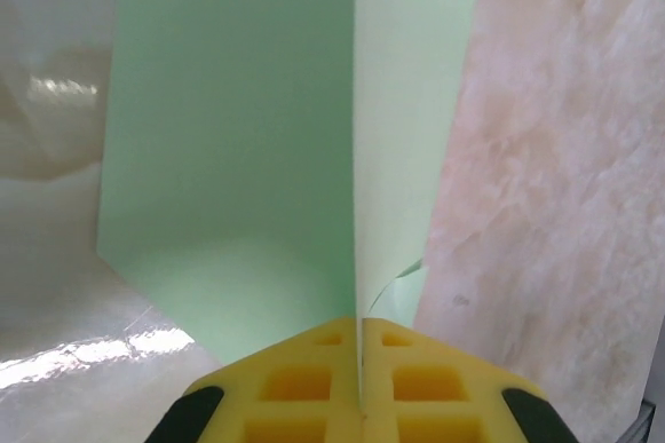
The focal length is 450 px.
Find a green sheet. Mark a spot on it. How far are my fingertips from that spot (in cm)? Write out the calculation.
Where the fingertips would meet: at (362, 340), depth ≈ 9.4 cm
Green sheet: at (227, 206), depth ≈ 9.8 cm
Forward = object depth - fingertip depth = 9.8 - 9.4 = 0.4 cm
Right of the fingertips ≈ -3.0 cm
Down from the fingertips ≈ -2.7 cm
Distance = sqrt(forward^2 + right^2 + down^2) = sqrt(0.4^2 + (-3.0)^2 + (-2.7)^2) = 4.1 cm
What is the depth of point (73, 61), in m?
0.083
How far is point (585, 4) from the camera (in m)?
0.219
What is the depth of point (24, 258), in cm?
8.5
